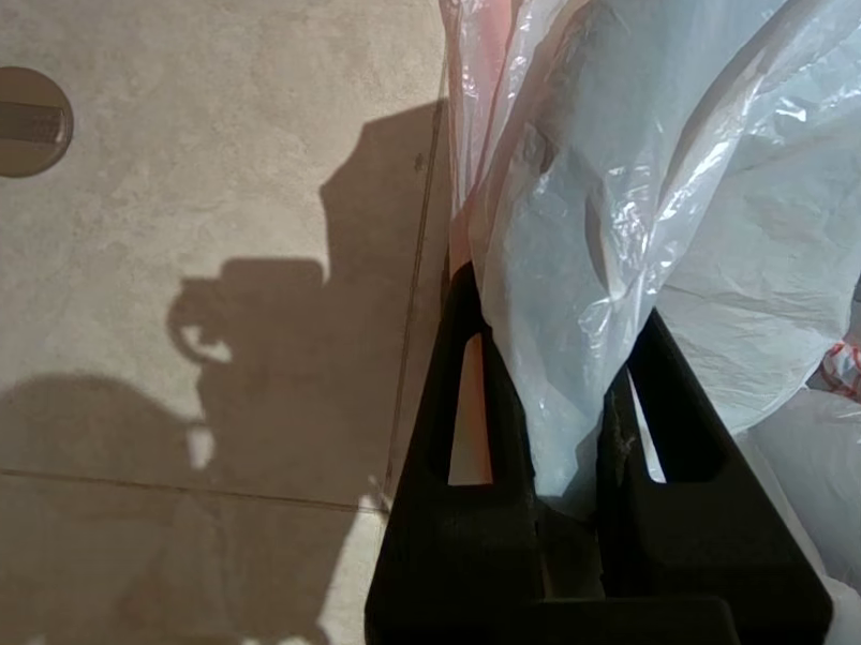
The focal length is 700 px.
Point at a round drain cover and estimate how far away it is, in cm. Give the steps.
Pixel: (13, 111)
Edge pixels: (13, 68), (13, 177)
Apparent size = 177 - 68 = 109 px
Actual size ≈ 6.0 cm
Depth = focal length × actual size / apparent size = 700 × 6.0 / 109 = 38.5 cm
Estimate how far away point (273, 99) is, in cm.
39.0
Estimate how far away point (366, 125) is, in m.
0.395
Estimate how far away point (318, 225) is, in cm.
38.8
